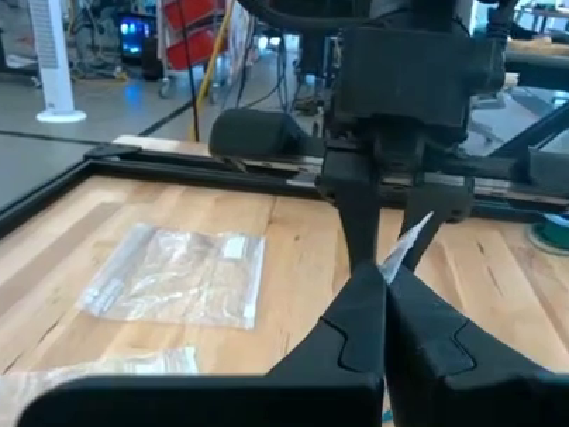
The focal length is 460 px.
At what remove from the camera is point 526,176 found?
194 mm

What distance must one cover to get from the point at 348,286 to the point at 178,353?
325mm

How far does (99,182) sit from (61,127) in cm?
279.5

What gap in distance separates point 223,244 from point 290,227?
0.090 metres

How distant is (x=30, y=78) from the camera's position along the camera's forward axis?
12.990ft

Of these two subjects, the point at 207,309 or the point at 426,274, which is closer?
the point at 207,309

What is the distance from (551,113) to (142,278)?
541 millimetres

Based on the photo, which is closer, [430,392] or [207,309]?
[430,392]

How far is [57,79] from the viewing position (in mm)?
3181

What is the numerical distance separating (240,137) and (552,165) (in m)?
0.146

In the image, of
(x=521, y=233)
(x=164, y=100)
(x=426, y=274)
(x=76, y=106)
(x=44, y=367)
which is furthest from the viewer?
(x=164, y=100)

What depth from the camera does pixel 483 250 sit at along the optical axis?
54.8cm

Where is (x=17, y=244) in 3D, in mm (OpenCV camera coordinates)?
(-282, 33, 521)

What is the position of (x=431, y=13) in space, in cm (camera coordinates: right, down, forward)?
(7.1, -9.6, 21.1)

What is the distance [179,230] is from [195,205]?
71 millimetres

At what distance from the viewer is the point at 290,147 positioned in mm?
234

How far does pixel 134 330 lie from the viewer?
40.5 centimetres

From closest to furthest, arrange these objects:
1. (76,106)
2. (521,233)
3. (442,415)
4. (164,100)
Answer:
(442,415), (521,233), (76,106), (164,100)

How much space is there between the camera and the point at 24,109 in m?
3.453

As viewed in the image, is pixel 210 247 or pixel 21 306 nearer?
pixel 21 306

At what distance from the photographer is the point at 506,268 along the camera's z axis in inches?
20.20

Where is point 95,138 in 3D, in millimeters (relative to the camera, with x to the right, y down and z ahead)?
(-1170, -467, 2996)

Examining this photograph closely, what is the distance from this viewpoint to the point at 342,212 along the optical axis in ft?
0.715
